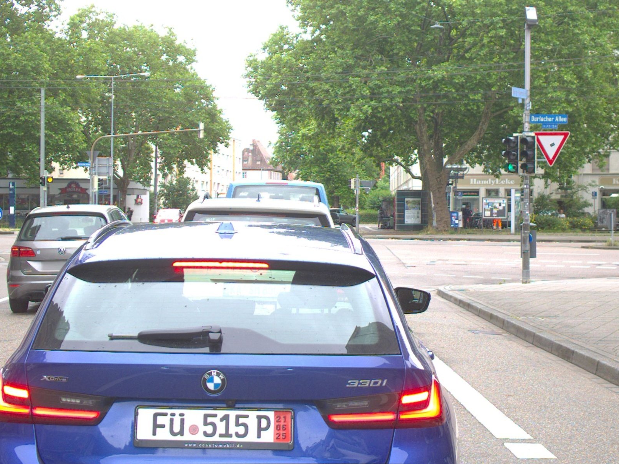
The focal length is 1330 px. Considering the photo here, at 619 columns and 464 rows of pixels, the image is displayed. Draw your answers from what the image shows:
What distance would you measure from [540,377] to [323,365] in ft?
27.1

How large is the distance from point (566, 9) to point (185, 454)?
215 ft

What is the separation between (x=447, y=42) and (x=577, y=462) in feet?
228

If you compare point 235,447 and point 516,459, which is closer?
point 235,447

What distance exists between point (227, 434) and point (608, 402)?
7.13 meters

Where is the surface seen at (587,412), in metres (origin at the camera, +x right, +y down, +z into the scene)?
(2.16, 1.39, 10.31)

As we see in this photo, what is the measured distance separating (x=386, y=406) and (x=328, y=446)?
24 centimetres

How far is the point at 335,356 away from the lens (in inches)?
177

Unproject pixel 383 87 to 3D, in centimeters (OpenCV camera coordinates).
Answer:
(387, -746, 6882)

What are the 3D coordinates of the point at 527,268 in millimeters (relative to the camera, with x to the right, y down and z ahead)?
(5562, 930, 33922)

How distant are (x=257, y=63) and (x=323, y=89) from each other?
4353mm

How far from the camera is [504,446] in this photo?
28.6 ft

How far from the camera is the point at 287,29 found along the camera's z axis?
76.8 m

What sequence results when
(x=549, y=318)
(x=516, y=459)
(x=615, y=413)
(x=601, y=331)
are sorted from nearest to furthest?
1. (x=516, y=459)
2. (x=615, y=413)
3. (x=601, y=331)
4. (x=549, y=318)

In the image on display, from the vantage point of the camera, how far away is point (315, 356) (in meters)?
4.43

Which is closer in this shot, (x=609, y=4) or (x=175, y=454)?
(x=175, y=454)

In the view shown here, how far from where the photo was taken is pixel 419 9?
78.2 meters

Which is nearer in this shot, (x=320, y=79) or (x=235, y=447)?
(x=235, y=447)

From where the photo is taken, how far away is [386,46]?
3002 inches

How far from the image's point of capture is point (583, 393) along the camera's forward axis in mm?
11506

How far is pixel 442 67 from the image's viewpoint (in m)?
76.6

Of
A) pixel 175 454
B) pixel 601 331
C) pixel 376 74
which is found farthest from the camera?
pixel 376 74

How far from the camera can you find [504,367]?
13317mm
